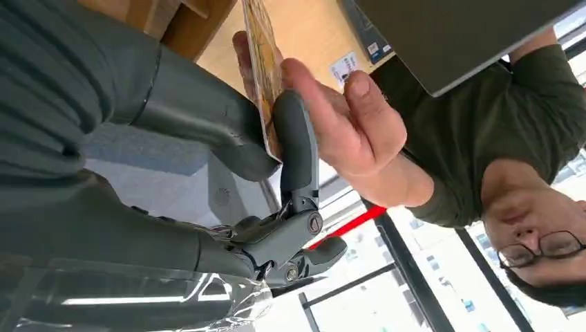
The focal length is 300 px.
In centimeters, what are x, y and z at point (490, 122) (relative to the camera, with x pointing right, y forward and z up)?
(42.4, 64.0, 9.8)

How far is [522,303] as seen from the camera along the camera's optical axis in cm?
226.0

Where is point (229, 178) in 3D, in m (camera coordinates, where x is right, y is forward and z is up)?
(-0.297, 1.382, -0.049)

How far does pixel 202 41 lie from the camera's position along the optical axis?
10.14 inches

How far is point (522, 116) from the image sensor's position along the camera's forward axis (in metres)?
0.630

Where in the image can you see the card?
(261, 77)

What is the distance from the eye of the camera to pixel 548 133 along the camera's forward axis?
61.6 centimetres

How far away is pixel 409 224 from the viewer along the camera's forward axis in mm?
2971

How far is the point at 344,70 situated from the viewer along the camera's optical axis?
582mm

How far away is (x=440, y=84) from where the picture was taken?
22.7 centimetres

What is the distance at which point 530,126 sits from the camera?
626 mm
